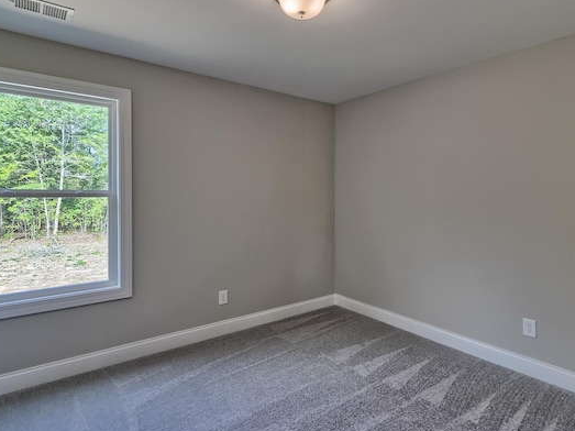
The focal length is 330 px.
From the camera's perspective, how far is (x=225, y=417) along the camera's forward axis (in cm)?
201

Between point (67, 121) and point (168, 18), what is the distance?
44.9 inches

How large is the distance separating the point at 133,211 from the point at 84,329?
0.97 metres

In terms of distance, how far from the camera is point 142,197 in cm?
282

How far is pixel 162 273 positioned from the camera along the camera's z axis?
2.91 meters

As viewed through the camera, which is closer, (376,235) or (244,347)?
(244,347)

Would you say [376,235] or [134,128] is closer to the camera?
[134,128]

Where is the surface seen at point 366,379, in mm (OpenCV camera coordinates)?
(587, 1212, 2380)

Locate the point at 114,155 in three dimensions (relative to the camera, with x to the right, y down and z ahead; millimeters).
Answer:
(-1381, -479, 2735)

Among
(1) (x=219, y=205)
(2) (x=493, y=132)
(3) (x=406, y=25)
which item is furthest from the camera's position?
(1) (x=219, y=205)

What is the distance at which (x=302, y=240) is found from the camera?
3812 mm

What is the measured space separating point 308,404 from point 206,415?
25.3 inches

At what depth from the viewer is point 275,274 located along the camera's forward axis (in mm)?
3600

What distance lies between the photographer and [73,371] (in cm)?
252

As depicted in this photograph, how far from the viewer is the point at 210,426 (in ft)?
6.35

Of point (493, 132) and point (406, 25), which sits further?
point (493, 132)

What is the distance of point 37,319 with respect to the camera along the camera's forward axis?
7.97 ft

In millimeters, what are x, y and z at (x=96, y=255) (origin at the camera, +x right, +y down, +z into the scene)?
(-1526, 324, 2714)

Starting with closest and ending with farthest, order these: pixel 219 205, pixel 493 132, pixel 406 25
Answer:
pixel 406 25
pixel 493 132
pixel 219 205

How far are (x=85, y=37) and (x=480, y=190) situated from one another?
3.20 m

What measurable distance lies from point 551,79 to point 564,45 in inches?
8.7

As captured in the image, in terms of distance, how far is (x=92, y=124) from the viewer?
2678 millimetres

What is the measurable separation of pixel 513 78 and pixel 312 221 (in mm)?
2307
